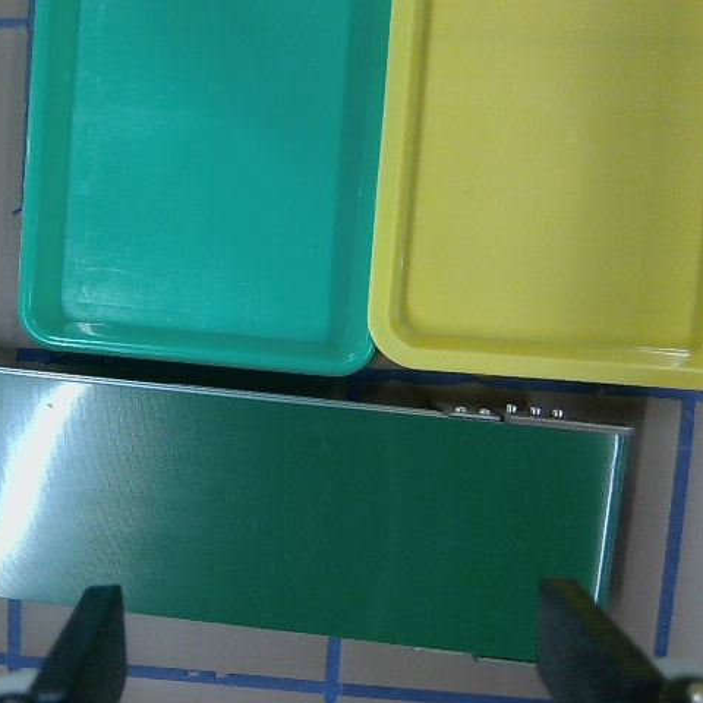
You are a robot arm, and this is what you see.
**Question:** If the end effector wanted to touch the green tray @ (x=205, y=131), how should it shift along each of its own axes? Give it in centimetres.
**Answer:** 6.2cm to the left, 17.7cm up, 34.4cm forward

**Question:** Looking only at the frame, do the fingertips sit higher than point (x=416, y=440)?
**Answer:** no

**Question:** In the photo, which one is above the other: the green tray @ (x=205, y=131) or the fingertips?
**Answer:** the green tray @ (x=205, y=131)

